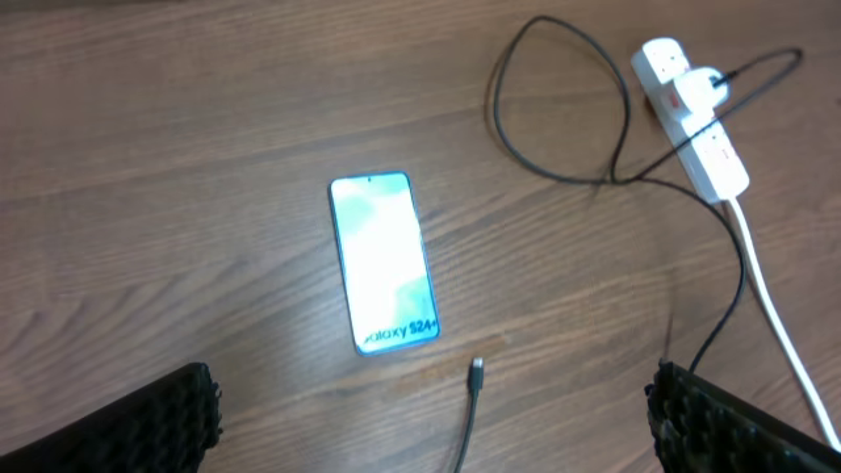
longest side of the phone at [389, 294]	15.6 centimeters
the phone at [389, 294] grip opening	7.6 centimeters
